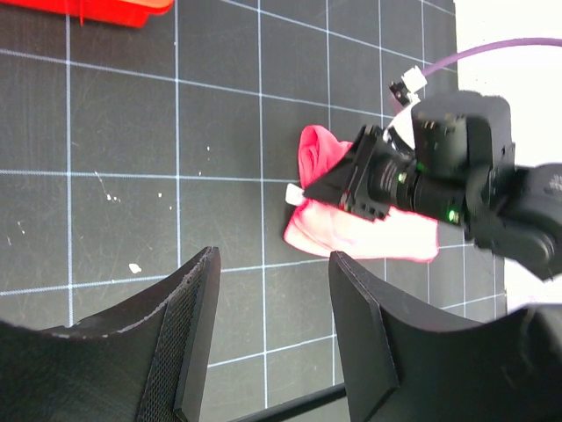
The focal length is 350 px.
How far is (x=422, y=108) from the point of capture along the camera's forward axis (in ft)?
0.92

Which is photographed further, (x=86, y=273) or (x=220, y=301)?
(x=220, y=301)

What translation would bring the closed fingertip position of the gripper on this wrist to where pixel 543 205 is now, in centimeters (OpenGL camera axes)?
(19.7, 2.4, -10.3)

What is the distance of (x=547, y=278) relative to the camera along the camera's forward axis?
0.27 metres

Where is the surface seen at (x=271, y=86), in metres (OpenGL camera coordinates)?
(-0.013, 0.163, -0.445)

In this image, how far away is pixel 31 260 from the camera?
31.4 centimetres

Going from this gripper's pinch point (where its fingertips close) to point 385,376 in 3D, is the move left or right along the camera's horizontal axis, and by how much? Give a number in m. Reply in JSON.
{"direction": "right", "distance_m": 0.026}

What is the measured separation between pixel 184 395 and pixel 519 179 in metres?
0.30

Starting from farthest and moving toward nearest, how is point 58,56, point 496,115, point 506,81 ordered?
point 506,81 → point 58,56 → point 496,115

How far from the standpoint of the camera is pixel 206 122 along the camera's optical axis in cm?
40.1

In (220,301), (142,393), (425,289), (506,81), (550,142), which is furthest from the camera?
(506,81)

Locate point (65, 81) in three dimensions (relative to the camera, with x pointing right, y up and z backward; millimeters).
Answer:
(-209, 127, -330)

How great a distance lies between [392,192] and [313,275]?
0.574 ft

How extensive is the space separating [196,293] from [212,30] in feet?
1.27

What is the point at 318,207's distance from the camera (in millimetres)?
441

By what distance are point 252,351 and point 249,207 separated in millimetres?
178

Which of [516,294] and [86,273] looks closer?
[86,273]

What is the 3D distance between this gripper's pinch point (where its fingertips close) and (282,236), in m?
0.30

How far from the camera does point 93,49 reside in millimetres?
342

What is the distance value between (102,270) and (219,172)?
0.16m

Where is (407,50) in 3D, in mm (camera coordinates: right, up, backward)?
(210, 273, -575)

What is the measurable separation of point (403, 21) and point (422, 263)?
0.41 m

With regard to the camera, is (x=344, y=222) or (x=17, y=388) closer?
(x=17, y=388)

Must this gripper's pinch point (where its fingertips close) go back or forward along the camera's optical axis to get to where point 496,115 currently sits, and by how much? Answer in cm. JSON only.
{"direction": "forward", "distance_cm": 10.7}

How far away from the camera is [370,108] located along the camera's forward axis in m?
0.53

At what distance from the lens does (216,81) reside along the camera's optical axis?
1.335ft

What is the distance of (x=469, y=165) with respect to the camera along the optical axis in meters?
0.29
